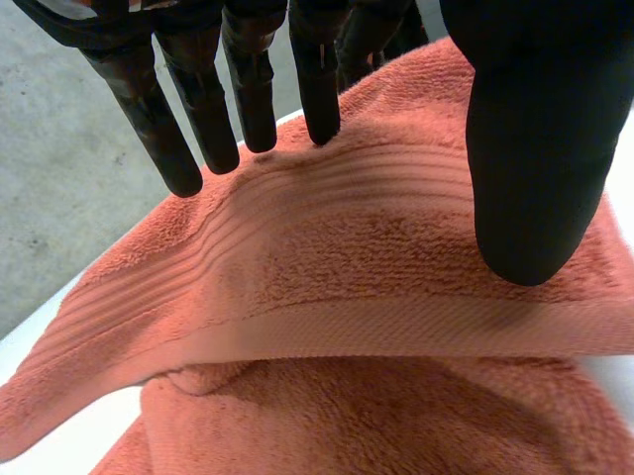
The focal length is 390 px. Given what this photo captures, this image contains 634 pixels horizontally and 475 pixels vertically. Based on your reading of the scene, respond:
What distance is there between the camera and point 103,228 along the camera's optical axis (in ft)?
2.197

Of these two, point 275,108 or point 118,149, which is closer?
point 118,149

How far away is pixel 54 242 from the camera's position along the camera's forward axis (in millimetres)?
607

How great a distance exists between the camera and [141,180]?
0.737m

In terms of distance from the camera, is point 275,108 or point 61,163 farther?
point 275,108

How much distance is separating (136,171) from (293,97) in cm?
58.6

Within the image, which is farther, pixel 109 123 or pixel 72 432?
pixel 109 123

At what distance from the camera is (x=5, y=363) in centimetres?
42.6

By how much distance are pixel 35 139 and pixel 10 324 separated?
28.5cm

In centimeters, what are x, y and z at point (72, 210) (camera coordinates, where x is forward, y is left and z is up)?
(63.5, 40.4, 5.0)

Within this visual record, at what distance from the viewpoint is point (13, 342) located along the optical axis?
0.483 m

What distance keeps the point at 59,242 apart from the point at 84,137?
19.1cm

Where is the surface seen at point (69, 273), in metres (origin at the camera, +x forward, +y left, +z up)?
(0.617, 0.397, -0.053)

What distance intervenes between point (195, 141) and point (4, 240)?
1.330ft

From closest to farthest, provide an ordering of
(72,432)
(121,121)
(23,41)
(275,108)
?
(72,432)
(23,41)
(121,121)
(275,108)

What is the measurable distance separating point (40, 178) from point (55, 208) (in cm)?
5.0

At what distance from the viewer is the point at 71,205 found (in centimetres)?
63.5

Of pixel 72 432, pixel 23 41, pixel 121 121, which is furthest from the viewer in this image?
pixel 121 121

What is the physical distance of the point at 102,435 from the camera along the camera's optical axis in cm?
22.1

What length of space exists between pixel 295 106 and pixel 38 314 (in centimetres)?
86.3

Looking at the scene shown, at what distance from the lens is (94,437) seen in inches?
8.74

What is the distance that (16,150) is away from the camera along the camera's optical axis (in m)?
0.584

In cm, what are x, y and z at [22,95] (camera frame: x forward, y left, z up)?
(60.2, 46.2, 22.7)
